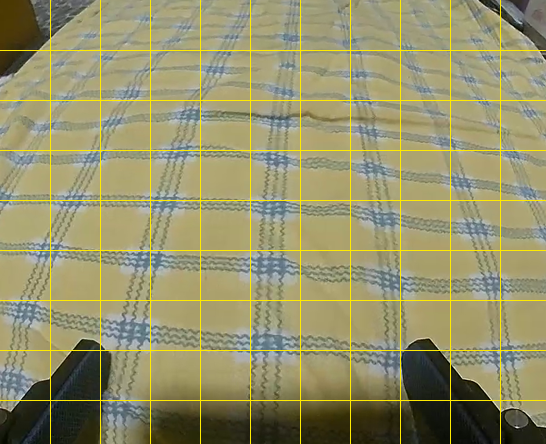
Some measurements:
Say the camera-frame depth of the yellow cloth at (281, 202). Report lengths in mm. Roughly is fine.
149
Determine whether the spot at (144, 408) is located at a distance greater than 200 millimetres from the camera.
no
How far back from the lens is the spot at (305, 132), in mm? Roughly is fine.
178
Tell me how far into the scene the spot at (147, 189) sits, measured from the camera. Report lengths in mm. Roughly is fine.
153
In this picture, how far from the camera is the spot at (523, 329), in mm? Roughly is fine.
114
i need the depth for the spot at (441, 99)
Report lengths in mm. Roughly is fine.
207
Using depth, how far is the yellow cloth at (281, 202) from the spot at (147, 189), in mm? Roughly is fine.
61
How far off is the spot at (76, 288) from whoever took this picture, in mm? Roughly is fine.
121
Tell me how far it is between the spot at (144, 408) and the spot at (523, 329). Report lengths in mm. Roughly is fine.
145
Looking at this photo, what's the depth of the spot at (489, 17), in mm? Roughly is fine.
311
